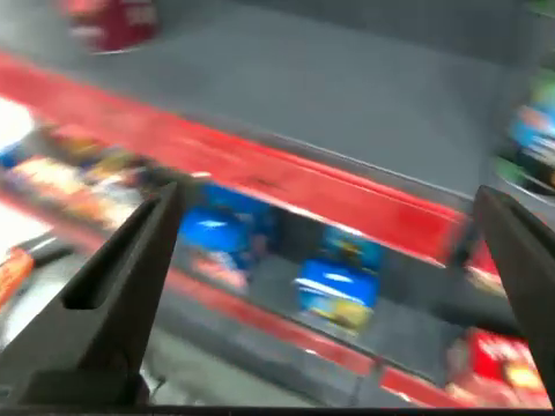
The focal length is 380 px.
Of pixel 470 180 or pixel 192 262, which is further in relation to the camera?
pixel 192 262

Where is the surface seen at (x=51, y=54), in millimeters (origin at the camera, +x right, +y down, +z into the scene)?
(-182, -124, 318)

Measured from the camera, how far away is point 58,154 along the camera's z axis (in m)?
0.677

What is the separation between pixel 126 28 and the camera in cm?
31.0

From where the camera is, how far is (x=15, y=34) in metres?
0.336

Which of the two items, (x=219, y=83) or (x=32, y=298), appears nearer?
(x=219, y=83)

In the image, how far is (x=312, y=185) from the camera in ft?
0.818

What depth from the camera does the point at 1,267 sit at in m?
1.116

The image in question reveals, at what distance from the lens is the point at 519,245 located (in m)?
0.094

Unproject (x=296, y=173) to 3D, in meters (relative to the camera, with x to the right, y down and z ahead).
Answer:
(0.013, -0.023, 0.251)

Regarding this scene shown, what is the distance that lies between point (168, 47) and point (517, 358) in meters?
0.474

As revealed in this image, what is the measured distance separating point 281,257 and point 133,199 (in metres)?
0.235

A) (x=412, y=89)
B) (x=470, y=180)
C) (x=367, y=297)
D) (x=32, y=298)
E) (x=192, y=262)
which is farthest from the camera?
(x=32, y=298)

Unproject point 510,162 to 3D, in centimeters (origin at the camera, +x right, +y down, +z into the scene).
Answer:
(13.2, -2.6, 20.3)

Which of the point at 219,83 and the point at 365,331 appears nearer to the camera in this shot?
the point at 219,83

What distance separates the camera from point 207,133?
10.58 inches

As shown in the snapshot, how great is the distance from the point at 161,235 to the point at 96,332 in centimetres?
3.7

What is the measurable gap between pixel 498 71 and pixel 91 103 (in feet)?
0.993

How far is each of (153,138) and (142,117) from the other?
0.017m

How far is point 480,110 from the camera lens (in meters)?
0.245

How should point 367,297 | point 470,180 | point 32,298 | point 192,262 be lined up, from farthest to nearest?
point 32,298 → point 192,262 → point 367,297 → point 470,180

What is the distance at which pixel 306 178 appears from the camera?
9.79 inches

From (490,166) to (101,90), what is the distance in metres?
0.276
